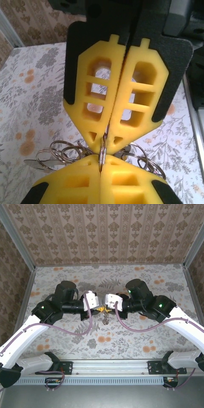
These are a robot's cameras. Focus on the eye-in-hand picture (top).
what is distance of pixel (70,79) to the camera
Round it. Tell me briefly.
The estimated depth of pixel (70,79) from the camera is 8 cm.
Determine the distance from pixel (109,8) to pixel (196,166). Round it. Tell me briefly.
The direct distance between pixel (109,8) and pixel (196,166) works out to 39 cm.
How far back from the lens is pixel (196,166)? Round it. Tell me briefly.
From the lens, pixel (196,166) is about 36 cm away.
